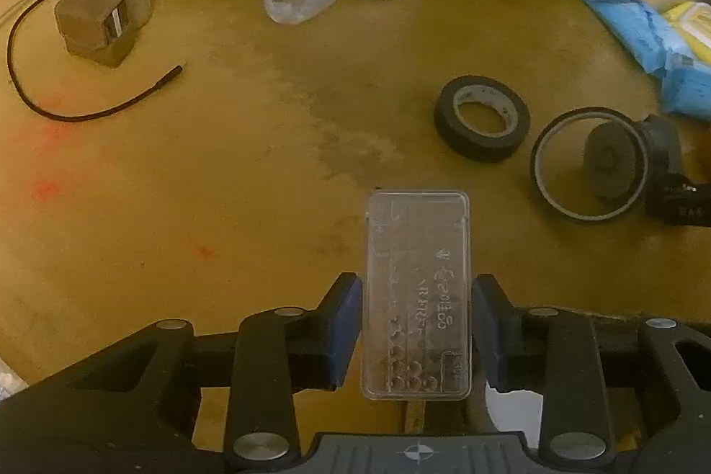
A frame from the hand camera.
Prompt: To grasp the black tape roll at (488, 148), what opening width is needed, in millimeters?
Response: About 71 millimeters.

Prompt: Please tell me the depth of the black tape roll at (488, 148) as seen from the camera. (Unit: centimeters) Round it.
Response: About 39 centimeters.

